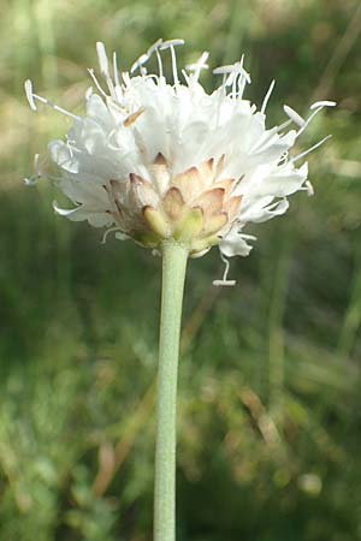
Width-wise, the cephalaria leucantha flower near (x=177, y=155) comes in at 26 mm.
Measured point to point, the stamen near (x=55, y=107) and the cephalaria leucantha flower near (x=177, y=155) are 15 mm apart.
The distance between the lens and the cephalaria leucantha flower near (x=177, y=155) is 160 mm.
